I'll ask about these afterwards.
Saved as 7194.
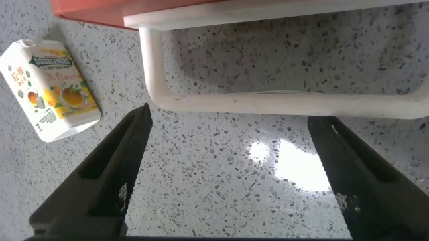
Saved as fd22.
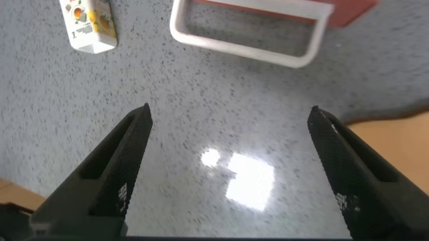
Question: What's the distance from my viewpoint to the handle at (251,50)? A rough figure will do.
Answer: 8 inches

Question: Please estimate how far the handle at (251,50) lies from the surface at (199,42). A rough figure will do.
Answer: 2 inches

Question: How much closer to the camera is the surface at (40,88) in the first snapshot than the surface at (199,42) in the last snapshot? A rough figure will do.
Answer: 2 inches

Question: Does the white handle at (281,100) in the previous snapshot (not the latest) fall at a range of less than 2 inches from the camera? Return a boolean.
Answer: false

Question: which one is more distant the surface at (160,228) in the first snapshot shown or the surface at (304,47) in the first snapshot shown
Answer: the surface at (160,228) in the first snapshot shown

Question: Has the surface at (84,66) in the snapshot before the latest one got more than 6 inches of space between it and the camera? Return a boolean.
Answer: true

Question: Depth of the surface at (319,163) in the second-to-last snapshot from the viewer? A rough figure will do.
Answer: 6 inches

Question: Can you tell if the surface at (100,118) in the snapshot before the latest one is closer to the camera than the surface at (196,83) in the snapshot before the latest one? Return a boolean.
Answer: false

